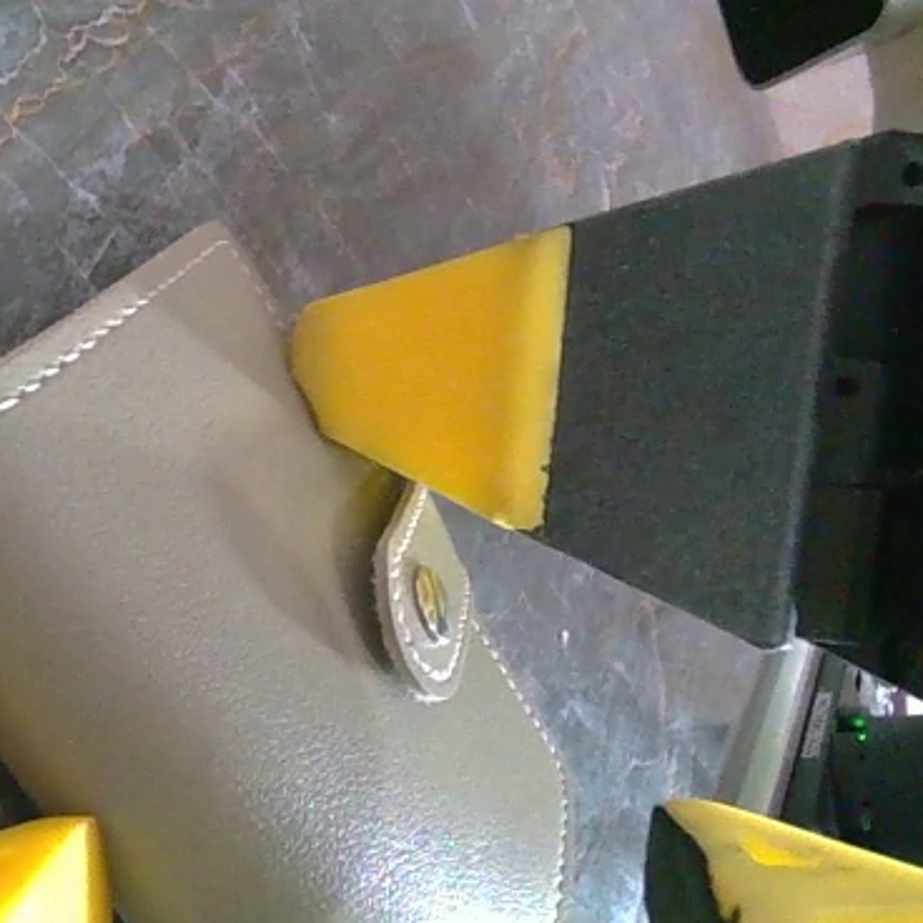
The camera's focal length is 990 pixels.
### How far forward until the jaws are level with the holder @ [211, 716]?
0.9 cm

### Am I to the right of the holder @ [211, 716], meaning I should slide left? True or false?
True

